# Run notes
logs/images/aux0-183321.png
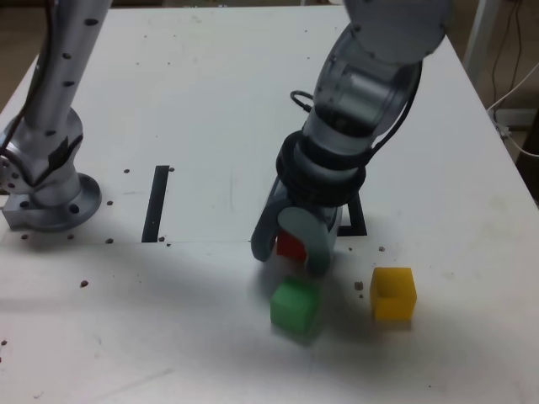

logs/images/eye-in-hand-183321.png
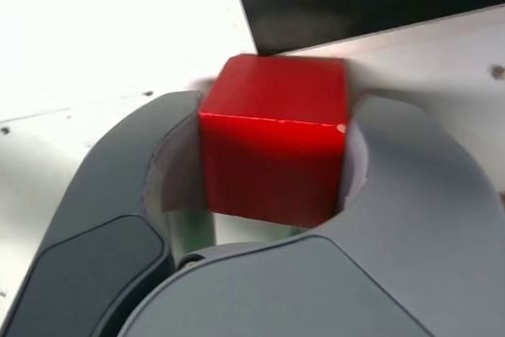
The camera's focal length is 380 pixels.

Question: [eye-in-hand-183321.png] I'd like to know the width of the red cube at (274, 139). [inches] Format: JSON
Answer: {"value_in": 1.6}

